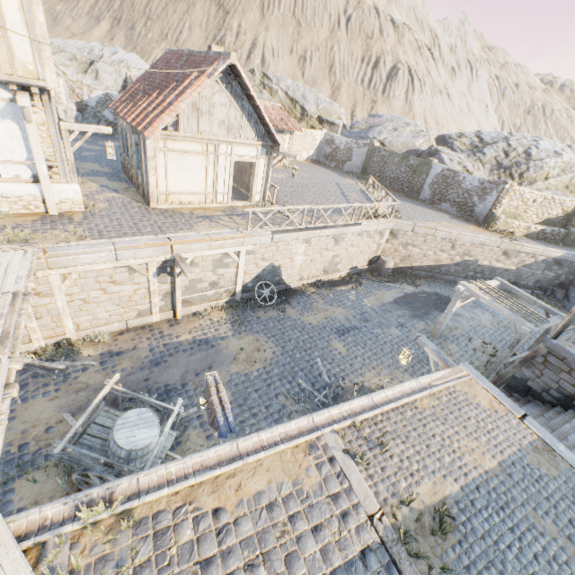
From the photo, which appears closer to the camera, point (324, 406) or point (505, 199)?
point (324, 406)

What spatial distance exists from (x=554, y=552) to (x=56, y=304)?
12951 millimetres

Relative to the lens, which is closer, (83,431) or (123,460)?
(123,460)

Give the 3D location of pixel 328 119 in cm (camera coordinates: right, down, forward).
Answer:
(439, -1810, 3089)

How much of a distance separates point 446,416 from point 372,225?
12.2 meters

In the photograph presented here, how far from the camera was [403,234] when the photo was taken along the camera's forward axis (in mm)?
18250

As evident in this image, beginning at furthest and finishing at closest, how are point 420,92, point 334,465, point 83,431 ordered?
point 420,92 → point 83,431 → point 334,465

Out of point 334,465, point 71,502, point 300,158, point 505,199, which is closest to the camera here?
point 71,502

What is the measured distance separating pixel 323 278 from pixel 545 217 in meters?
18.1

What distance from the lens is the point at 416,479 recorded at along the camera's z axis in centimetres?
504

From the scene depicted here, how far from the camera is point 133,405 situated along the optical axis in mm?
7359

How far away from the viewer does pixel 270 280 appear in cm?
1431

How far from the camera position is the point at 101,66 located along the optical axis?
2475 cm

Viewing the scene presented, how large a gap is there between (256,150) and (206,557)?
47.4 ft

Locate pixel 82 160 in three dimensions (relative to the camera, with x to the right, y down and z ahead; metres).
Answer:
(-11.77, -7.29, 16.48)

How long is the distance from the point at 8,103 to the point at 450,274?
2316 cm

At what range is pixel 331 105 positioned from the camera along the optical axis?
33.7 metres

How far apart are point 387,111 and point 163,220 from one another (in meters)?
49.6

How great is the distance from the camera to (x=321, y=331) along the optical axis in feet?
42.6

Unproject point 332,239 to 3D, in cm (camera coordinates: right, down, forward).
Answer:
(242, -257, 1535)

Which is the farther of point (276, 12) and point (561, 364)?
point (276, 12)

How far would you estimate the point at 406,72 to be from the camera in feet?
163

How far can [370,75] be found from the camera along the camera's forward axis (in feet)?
164
